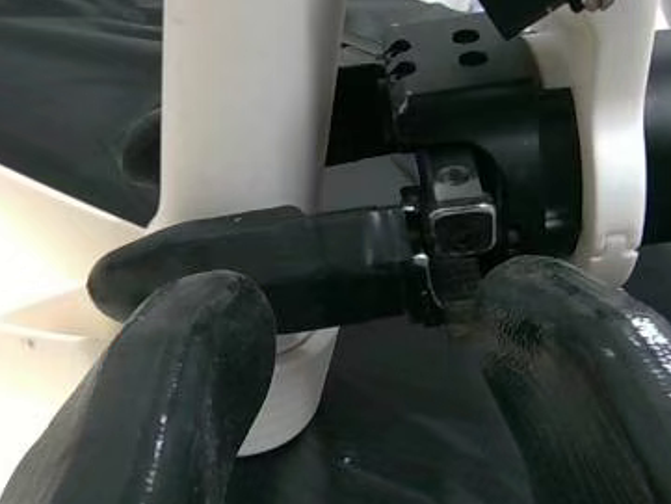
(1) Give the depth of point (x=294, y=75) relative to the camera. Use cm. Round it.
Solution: Around 14 centimeters
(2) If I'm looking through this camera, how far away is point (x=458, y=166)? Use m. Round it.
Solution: Around 0.14 meters
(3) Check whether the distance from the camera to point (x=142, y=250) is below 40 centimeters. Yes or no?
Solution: Yes
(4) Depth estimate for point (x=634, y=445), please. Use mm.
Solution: Around 63 millimeters
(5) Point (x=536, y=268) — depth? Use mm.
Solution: Around 92 millimeters
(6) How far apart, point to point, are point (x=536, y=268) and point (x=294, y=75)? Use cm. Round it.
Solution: Around 7 centimeters
